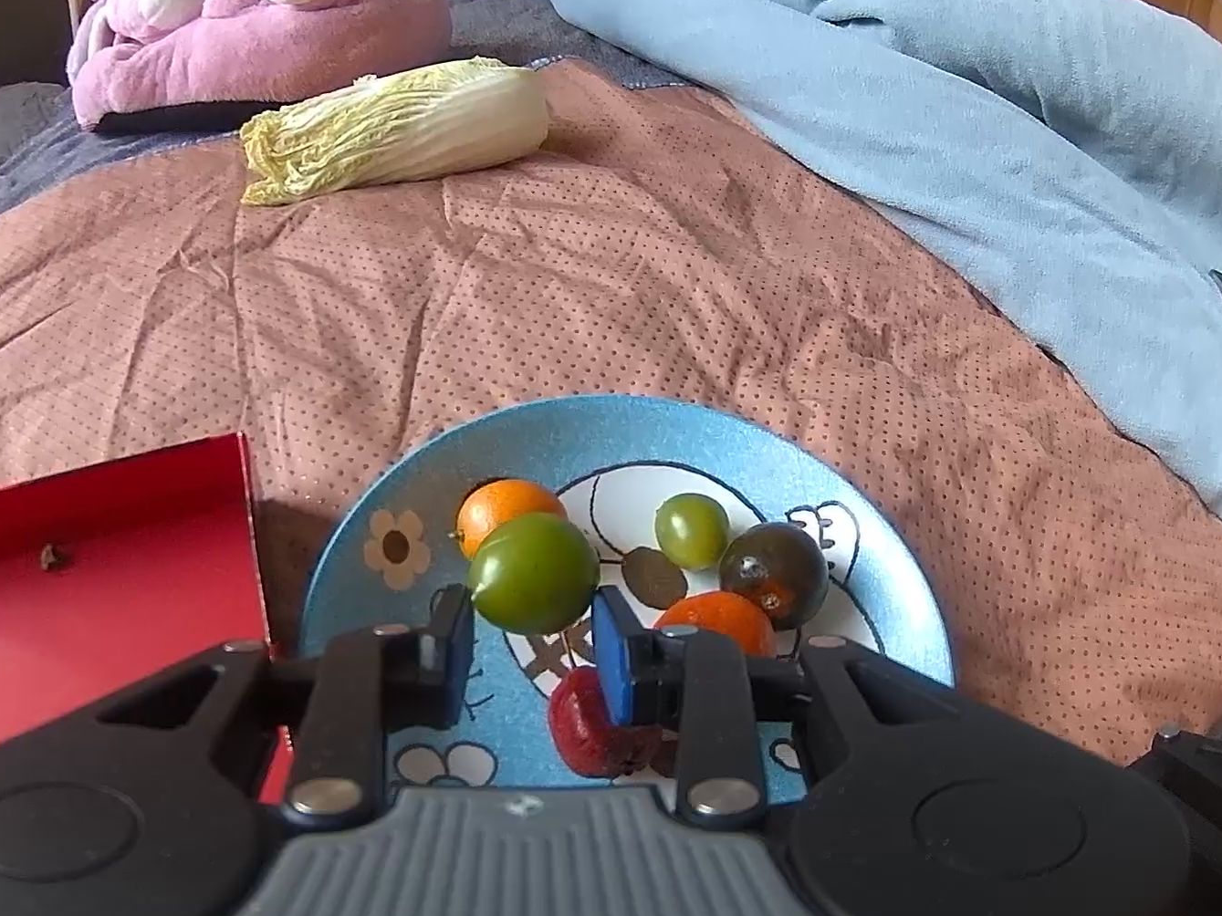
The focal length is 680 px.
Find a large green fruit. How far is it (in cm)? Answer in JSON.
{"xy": [533, 574], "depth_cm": 14.6}
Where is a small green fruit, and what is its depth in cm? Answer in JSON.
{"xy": [691, 528], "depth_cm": 23.0}
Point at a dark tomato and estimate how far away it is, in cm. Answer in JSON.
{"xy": [778, 574], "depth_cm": 20.4}
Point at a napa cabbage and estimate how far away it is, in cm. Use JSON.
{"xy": [408, 127], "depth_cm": 40.3}
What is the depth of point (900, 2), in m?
0.41
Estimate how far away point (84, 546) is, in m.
0.22
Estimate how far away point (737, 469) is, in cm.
25.8
